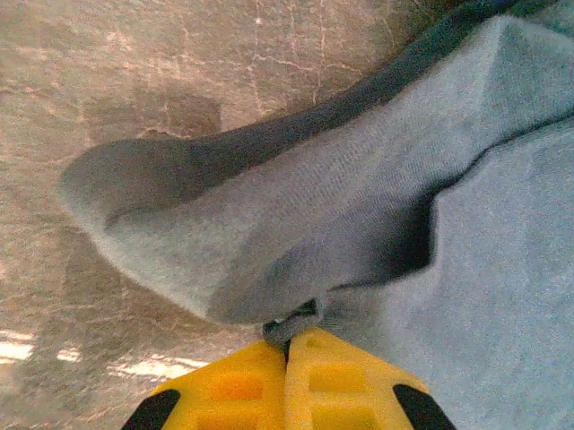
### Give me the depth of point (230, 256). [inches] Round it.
Somewhere near 3 inches.

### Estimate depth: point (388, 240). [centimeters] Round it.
Its depth is about 11 centimeters.

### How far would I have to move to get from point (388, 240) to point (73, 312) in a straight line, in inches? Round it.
Best guess: 4 inches.

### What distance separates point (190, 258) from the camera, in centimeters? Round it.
Roughly 8 centimeters.

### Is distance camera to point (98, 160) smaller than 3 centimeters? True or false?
False.

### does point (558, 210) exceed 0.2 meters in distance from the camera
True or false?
False.

